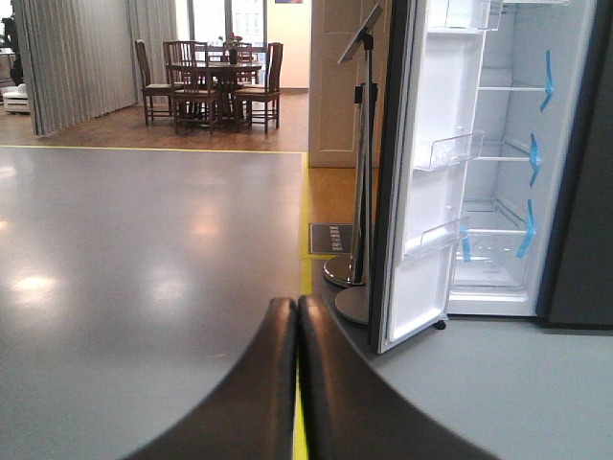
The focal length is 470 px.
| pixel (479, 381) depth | 1.49 metres |
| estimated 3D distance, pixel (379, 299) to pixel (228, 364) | 0.54 metres |
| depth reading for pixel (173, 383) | 1.48 metres |
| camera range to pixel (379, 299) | 1.48 metres |
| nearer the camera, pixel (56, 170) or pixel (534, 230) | pixel (534, 230) |
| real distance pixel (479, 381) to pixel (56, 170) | 3.63 metres |
